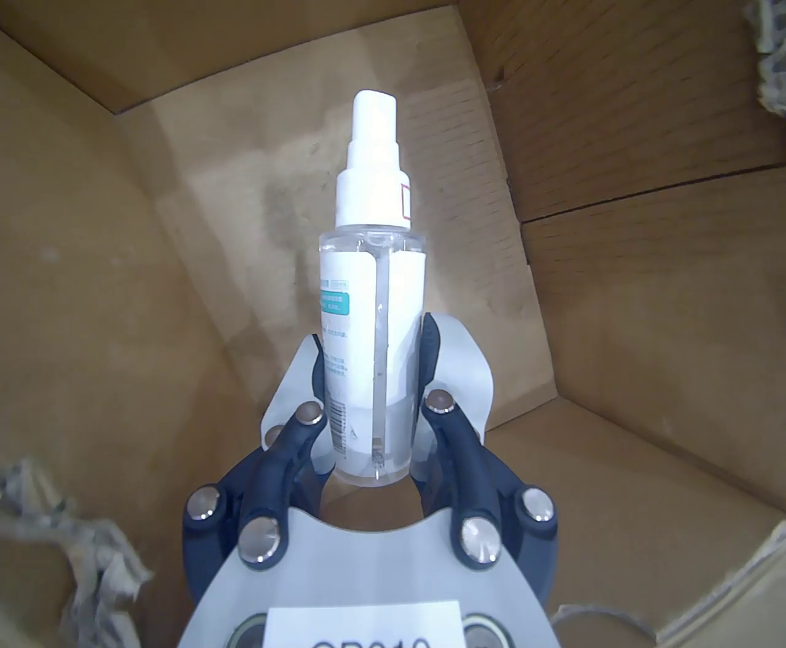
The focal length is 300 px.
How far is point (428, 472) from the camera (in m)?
0.087
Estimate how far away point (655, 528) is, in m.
0.127
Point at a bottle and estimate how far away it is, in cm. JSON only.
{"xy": [372, 262], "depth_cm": 9.3}
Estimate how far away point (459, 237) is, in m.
0.209
